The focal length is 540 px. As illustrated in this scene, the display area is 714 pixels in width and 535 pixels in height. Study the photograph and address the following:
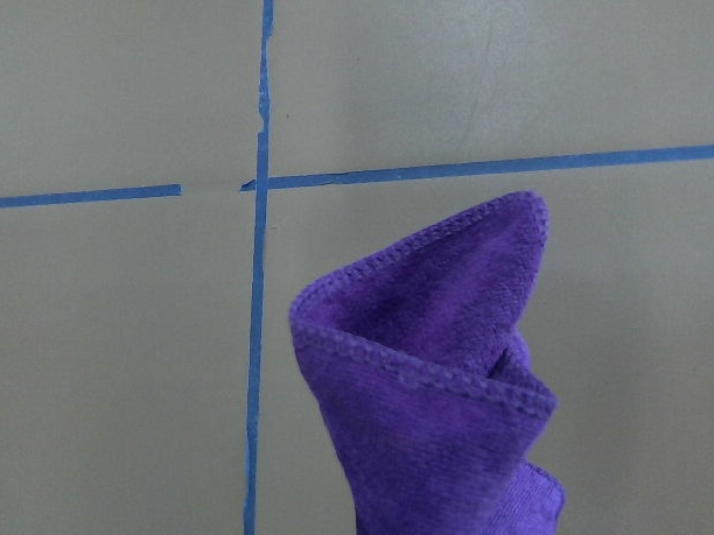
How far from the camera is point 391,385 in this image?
0.365 feet

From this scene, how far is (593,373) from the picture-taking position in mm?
367

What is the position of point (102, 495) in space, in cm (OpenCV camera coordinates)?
(-19.9, 17.8, 42.1)

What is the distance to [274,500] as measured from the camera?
394 millimetres

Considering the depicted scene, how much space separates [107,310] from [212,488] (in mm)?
168

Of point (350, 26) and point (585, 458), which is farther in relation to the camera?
point (350, 26)

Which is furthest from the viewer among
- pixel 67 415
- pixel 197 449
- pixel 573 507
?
pixel 67 415

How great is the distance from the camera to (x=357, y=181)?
42.2 centimetres

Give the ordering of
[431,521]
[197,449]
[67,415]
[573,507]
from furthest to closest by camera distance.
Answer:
[67,415] > [197,449] > [573,507] > [431,521]

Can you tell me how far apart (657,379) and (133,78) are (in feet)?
1.576

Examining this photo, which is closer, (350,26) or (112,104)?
(350,26)

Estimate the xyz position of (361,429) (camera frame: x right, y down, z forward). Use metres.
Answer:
(0.001, 0.035, 0.117)

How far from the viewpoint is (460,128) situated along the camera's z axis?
41.2 centimetres

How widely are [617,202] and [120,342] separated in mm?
396

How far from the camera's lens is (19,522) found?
432 mm

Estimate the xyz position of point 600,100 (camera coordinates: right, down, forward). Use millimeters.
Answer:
(179, -123, 395)

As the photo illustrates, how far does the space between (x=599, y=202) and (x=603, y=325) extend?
0.289 ft

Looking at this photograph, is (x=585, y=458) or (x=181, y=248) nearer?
(x=585, y=458)

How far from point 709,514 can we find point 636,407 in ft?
0.253

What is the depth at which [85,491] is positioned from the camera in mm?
425

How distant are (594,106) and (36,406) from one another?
49.9 cm

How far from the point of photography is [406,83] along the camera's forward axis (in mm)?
426

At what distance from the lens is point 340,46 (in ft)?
1.452
